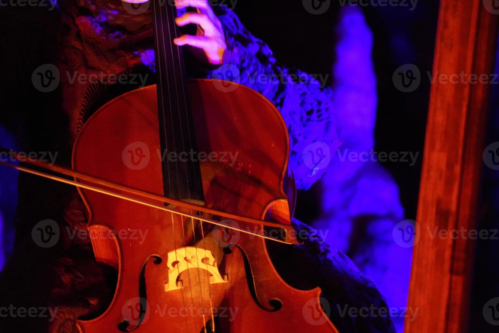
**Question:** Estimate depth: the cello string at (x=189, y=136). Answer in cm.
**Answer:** 69 centimeters

